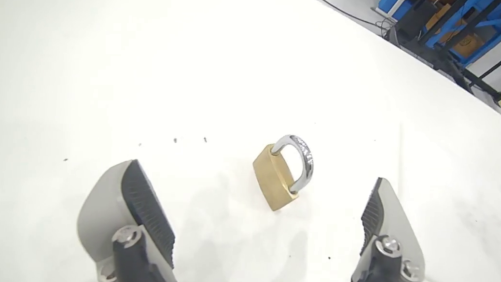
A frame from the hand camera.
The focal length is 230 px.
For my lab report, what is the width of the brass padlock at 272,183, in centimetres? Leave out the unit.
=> 4.0
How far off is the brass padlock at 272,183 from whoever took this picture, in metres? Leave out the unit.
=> 0.176
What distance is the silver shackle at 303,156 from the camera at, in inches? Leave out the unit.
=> 5.7
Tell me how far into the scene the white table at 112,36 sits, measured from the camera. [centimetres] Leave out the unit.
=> 19.9
